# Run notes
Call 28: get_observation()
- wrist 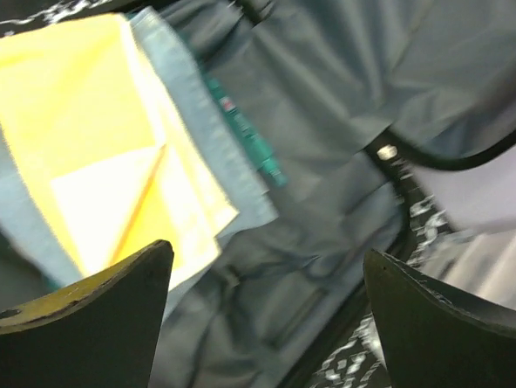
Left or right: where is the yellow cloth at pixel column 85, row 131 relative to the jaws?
Left.
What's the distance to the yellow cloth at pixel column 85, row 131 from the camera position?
28.6 cm.
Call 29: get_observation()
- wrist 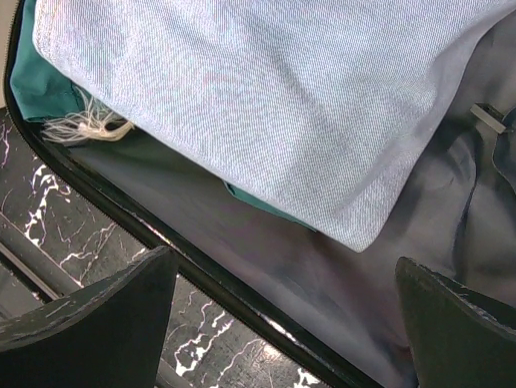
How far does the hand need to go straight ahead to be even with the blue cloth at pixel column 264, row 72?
13.0 cm.
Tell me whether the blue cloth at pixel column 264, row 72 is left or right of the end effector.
Left.
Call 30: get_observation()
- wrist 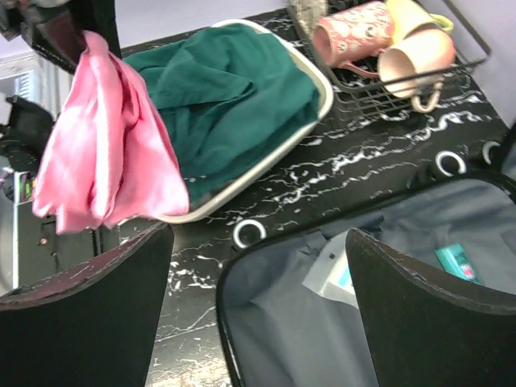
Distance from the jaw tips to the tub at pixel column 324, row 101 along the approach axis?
35.5 cm.
